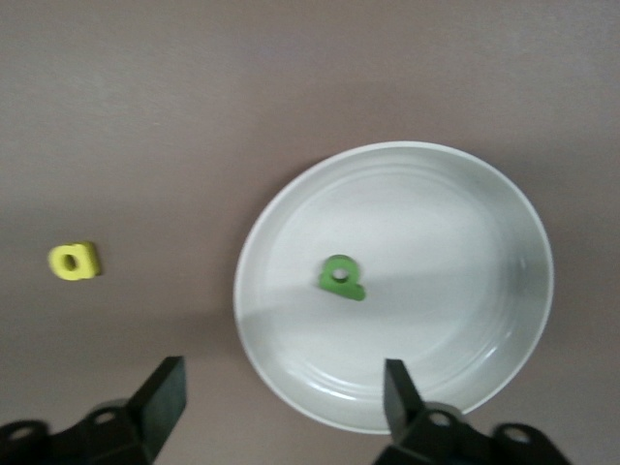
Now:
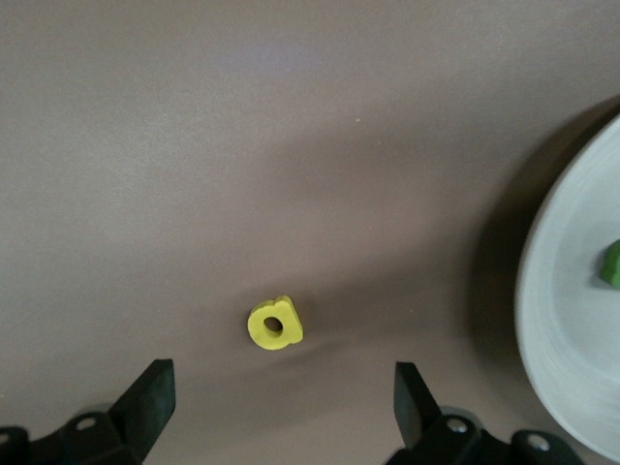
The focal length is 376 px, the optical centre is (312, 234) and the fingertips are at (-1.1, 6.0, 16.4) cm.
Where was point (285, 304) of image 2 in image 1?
[82, 247]
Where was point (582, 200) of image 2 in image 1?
[312, 221]
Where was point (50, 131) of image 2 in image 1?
out of view
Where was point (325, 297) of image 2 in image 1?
[118, 248]
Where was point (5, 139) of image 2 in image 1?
out of view
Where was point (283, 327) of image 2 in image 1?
[77, 265]
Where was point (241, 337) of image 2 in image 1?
[45, 265]
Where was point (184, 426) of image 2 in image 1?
out of view
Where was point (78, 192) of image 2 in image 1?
out of view
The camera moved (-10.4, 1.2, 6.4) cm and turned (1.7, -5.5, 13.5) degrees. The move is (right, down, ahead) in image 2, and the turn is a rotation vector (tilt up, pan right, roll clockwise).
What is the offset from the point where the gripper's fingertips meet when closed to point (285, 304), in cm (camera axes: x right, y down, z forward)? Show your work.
Match in image 1: (82, 247)
Lens distortion: small
Without the rotation = (82, 247) rotated by (-1.7, 5.5, -13.5) degrees = (138, 304)
Disparity in x = 138 - 285 = -147 px
Pixels from centre = 138 - 312 = -174 px
Depth = (focal length · move right - pixels from centre · move ahead) / disparity = (376 · (-10.4) - (-174) · 6.4) / (-147) = (-3910.4 - (-1113.6)) / (-147) = -2796.8 / (-147) = 19.0 cm
Right of the camera = (x - centre x) · depth / focal length = (285 - 312) · 19.0 / 376 = -1.4 cm
Down from the camera = (y - centre y) · depth / focal length = (304 - 234) · 19.0 / 376 = 3.5 cm
Offset = (right, down, depth) - fingertips = (-1.4, 3.5, 19.0) - (-1.1, 6.0, 16.4) = (-0.3, -2.5, 2.6) cm
Between the fingers? no
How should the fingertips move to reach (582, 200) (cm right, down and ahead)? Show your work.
Match in image 1: (312, 221)
Lens distortion: small
Without the rotation = (312, 221) rotated by (-1.7, 5.5, -13.5) degrees = (346, 228)
Disparity in x = 346 - 582 = -236 px
Pixels from centre = 346 - 312 = 34 px
Depth = (focal length · move right - pixels from centre · move ahead) / disparity = (376 · (-10.4) - 34 · 6.4) / (-236) = (-3910.4 - 217.6) / (-236) = -4128 / (-236) = 17.5 cm
Right of the camera = (x - centre x) · depth / focal length = (582 - 312) · 17.5 / 376 = 12.6 cm
Down from the camera = (y - centre y) · depth / focal length = (200 - 234) · 17.5 / 376 = -1.6 cm
Offset = (right, down, depth) - fingertips = (12.6, -1.6, 17.5) - (-1.1, 6.0, 16.4) = (13.7, -7.6, 1.1) cm
Between the fingers? no
